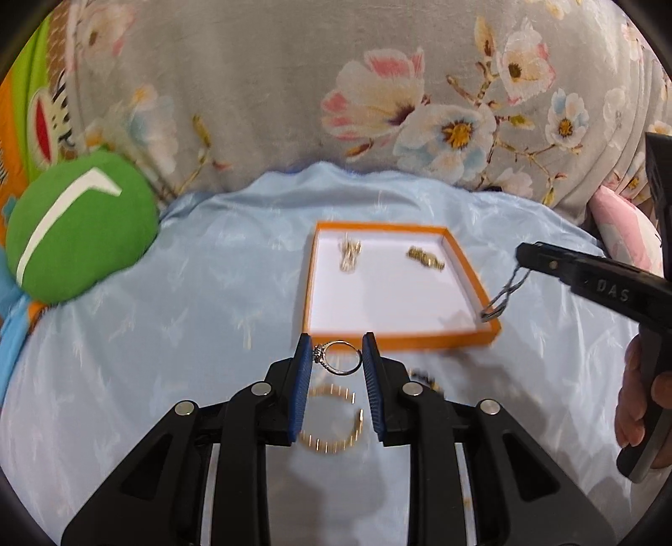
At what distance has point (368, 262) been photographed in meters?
0.355

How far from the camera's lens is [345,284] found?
1.052 ft

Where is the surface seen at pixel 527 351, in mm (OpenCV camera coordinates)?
(227, 94, 235)

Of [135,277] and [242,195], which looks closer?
[135,277]

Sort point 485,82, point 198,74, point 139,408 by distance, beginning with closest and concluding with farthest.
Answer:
1. point 139,408
2. point 198,74
3. point 485,82

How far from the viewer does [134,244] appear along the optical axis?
351mm

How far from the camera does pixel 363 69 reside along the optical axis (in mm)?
316

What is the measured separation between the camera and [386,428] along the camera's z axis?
0.066m

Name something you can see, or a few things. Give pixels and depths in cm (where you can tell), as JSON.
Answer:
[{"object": "silver watch", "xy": [502, 294]}, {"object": "gold-coloured link watch", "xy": [425, 257], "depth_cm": 35.5}, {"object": "grey floral blanket", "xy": [294, 84], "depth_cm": 33.2}, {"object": "pale blue satin cloth", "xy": [189, 294], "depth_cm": 28.8}]

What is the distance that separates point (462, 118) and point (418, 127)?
9.1 centimetres

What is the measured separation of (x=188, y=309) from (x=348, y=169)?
36.9 cm

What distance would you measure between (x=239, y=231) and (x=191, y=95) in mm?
262

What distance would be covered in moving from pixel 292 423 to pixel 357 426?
0.147 metres

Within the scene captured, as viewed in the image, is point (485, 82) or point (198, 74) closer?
point (198, 74)

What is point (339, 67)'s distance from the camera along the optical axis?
1.030 ft

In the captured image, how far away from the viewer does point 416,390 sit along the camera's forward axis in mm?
77

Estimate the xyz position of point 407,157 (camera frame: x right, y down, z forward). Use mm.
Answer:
(139, -226, 459)

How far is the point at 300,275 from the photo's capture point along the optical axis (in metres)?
0.332
